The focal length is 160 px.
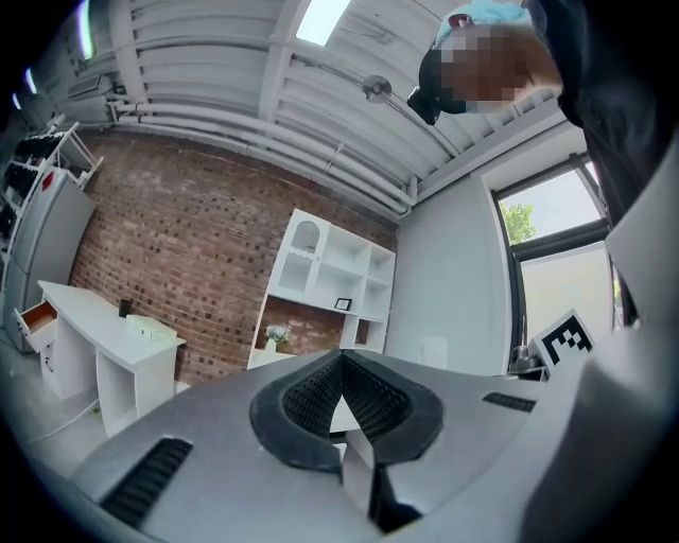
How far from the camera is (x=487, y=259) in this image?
97.7 cm

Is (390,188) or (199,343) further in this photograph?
(390,188)

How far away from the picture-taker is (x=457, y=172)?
4.044 feet

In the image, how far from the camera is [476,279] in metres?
1.024

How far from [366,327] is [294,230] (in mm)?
1090

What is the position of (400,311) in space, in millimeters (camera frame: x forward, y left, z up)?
(1639, -634, -451)

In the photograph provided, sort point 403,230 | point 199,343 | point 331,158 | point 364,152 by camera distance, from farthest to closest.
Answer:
point 403,230
point 364,152
point 331,158
point 199,343

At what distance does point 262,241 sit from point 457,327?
5.710ft

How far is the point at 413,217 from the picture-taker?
1.853 metres

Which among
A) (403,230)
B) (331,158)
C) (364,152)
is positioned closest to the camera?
(331,158)

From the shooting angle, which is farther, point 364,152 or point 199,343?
point 364,152

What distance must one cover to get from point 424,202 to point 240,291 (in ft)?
7.050

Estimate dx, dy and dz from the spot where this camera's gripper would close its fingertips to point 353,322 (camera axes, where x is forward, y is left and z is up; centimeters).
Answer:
(110.9, -8.7, -36.7)

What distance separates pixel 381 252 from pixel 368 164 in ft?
3.556

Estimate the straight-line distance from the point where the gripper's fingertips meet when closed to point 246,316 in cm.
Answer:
128.0

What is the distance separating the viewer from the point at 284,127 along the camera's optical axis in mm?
1320

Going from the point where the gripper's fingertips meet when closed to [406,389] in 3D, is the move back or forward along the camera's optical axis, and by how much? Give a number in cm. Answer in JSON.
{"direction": "back", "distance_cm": 5.3}

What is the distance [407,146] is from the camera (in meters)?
1.344

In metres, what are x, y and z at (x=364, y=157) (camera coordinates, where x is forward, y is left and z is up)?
(1.571, -0.254, 1.262)

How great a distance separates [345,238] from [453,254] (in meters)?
0.990

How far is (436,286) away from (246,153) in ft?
7.536

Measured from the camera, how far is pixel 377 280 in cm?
133.7

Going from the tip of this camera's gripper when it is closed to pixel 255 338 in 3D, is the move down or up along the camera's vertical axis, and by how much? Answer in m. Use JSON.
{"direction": "down", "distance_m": 0.371}

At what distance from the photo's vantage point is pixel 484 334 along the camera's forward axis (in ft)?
2.805

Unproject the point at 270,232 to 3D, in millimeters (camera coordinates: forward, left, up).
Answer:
(1303, 623, 321)

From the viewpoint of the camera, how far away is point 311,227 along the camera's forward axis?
1.169m

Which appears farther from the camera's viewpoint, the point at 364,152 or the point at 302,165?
the point at 364,152
